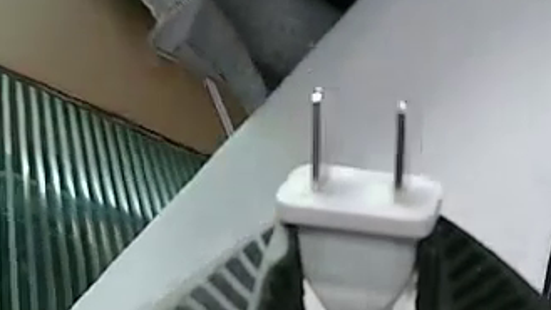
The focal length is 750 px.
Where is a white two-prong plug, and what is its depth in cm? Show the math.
Location: (360, 222)
Edges: (279, 217), (414, 262)
Apparent span = sqrt((414 - 279)^2 + (262 - 217)^2) = 142 px
True span: about 2.4 cm
Distance from the camera = focal length * true span / apparent span = 750 * 2.4 / 142 = 12.7 cm
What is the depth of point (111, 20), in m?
1.33
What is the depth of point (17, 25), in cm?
114.0
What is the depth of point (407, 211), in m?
0.12
